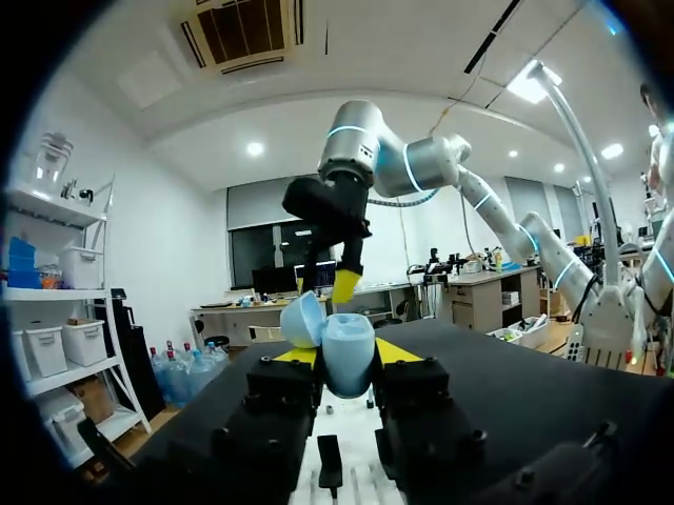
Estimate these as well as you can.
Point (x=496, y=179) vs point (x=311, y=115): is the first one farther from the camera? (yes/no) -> Yes.
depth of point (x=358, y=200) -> It's about 0.31 meters away.
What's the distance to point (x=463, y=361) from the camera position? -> I'd say 0.37 meters.
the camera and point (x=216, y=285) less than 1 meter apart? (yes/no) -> No.
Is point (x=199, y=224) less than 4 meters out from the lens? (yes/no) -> Yes.
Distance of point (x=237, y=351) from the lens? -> Roughly 2.49 meters.
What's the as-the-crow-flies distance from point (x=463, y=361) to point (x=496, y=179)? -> I'd say 4.43 meters.
